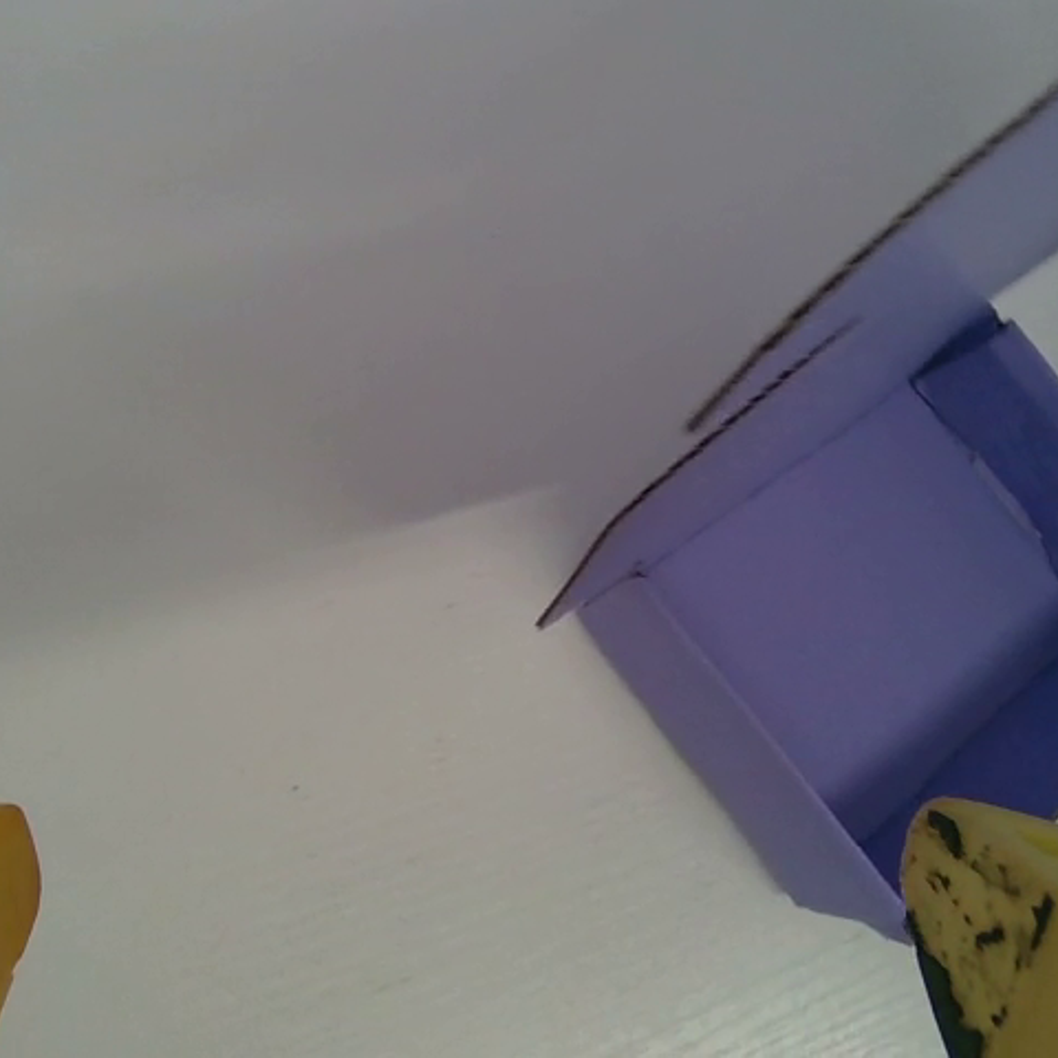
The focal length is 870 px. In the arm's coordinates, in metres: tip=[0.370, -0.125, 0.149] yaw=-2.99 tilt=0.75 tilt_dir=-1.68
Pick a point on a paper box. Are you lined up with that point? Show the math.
Paper box: at (889, 596)
Going straight down, the gripper lands at: (351, 795)
Gap right in the picture ~ 0.165 m
Gap up in the picture ~ 0.058 m
Picture right, in the arm's axes = (cos(yaw), sin(yaw)) = (cos(-2.99), sin(-2.99)) = (-0.989, -0.151)
Picture up, in the arm's axes = (-sin(yaw), cos(yaw)) = (0.151, -0.989)
Move = gap right * picture right + gap up * picture up = 0.165 * (-0.989, -0.151) + 0.058 * (0.151, -0.989) = (-0.154, -0.082) m
New position = tip + move = (0.370, -0.125) + (-0.154, -0.082) = (0.216, -0.207) m
Distance to move = sqrt((-0.154)**2 + (-0.082)**2) = 0.174 m
Lined up (within 0.02 m)? 0.174 >= 0.02, so no
